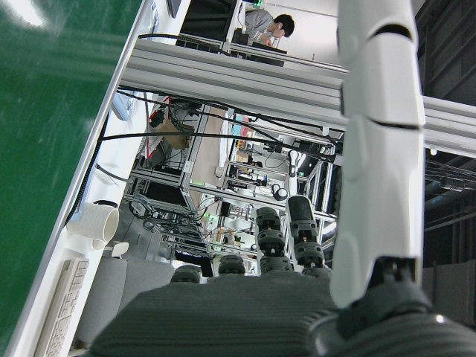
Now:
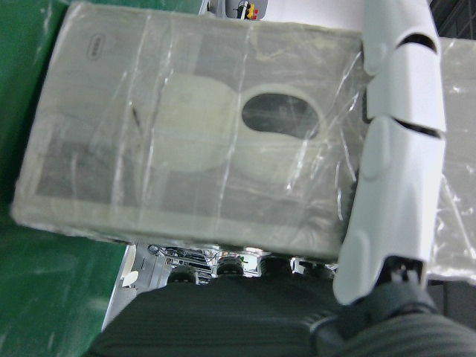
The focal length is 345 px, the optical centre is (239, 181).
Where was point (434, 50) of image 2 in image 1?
moved
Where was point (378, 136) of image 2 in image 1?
moved
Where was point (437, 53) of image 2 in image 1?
moved
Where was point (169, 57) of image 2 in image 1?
out of view
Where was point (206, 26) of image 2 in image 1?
out of view
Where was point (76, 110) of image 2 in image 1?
out of view
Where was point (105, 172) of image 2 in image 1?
out of view
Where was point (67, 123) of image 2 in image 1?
out of view
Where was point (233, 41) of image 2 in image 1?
out of view
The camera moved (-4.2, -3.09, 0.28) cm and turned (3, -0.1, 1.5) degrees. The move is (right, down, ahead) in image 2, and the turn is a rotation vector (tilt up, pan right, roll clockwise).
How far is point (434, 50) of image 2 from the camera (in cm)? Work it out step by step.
In image 1: it moved, so can't triangulate
Depth ~ 8.3 cm
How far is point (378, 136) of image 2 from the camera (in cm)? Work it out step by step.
In image 1: it moved, so can't triangulate
Depth ~ 7.9 cm
